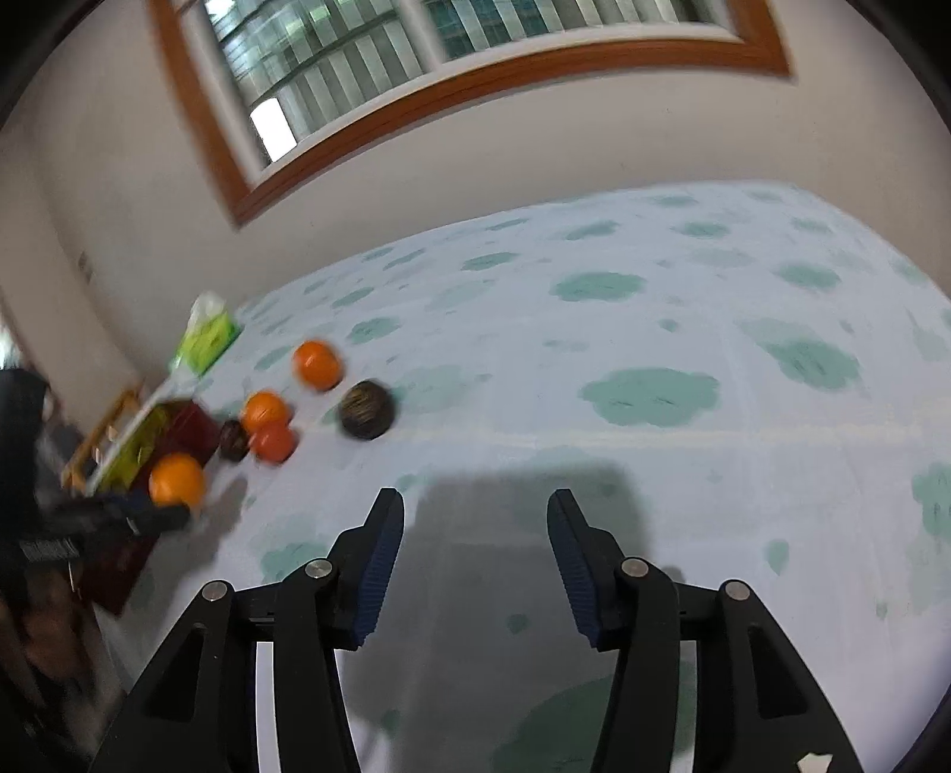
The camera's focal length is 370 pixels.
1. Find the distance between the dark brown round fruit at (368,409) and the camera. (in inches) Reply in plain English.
It's roughly 8.1 inches from the lens.
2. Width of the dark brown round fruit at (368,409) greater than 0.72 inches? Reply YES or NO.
YES
